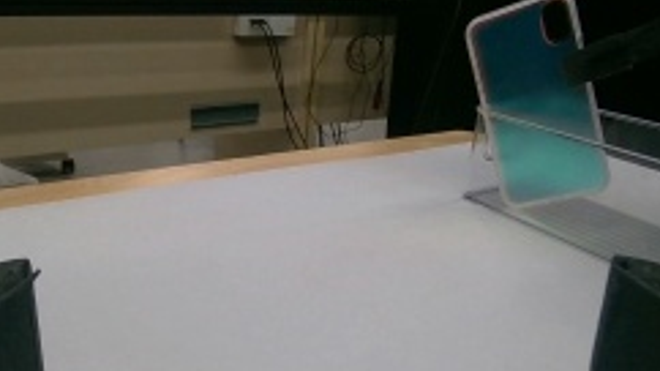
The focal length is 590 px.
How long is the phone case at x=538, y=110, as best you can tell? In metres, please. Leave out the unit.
0.143
